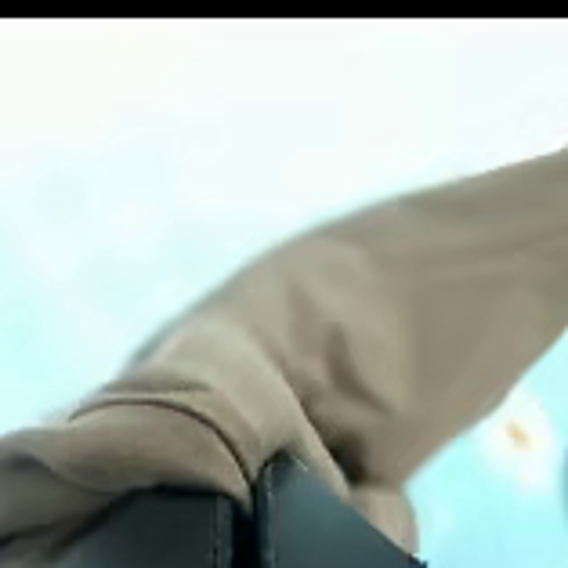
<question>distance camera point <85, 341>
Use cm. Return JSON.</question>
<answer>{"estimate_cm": 61.1}</answer>
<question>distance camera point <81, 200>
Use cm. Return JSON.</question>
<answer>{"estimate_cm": 65.8}</answer>
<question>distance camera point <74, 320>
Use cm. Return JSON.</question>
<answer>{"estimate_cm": 61.4}</answer>
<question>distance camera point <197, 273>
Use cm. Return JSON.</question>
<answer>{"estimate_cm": 69.4}</answer>
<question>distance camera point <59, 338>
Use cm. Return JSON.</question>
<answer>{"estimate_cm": 60.1}</answer>
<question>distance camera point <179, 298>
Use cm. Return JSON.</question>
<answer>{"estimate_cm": 66.7}</answer>
